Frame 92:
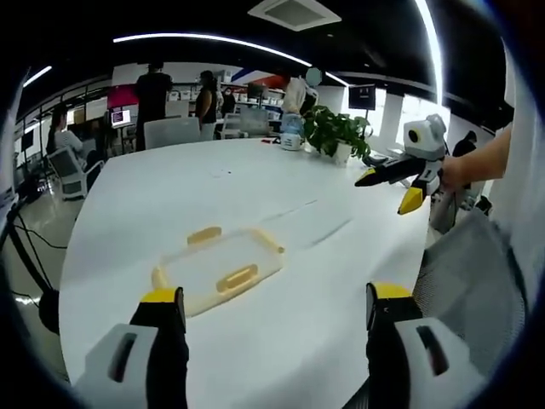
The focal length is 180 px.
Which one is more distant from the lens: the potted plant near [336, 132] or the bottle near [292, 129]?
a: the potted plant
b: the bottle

b

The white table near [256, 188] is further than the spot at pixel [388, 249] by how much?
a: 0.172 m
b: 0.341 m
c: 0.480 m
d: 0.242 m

a

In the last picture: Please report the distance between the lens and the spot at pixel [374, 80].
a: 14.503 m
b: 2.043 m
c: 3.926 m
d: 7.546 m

c

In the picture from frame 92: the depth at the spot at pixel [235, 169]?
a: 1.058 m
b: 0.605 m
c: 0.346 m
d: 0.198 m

b

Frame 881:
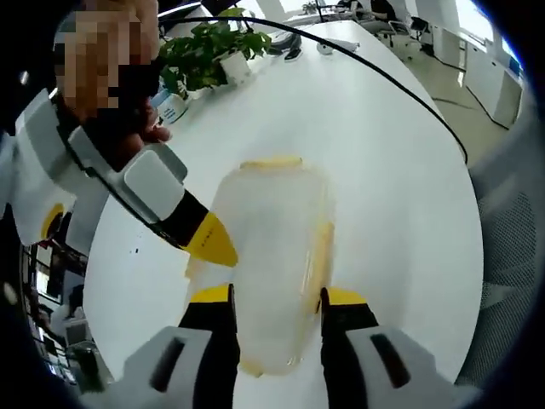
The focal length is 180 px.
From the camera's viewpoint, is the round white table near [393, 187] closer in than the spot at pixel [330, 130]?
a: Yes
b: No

a

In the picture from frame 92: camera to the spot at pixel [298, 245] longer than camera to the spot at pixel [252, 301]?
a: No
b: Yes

b

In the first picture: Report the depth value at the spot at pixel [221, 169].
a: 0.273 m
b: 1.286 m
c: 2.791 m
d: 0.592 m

d

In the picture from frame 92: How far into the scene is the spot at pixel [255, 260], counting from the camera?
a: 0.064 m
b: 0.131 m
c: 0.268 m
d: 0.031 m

c

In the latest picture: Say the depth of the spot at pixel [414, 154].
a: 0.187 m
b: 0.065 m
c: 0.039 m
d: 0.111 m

a

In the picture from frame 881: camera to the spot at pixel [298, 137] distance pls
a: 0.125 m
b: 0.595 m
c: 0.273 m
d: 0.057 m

c

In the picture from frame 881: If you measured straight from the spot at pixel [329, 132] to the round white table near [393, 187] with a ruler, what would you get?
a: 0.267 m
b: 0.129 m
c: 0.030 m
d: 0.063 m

b

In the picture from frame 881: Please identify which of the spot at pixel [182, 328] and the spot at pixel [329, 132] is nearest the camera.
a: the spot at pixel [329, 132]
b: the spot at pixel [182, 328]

b

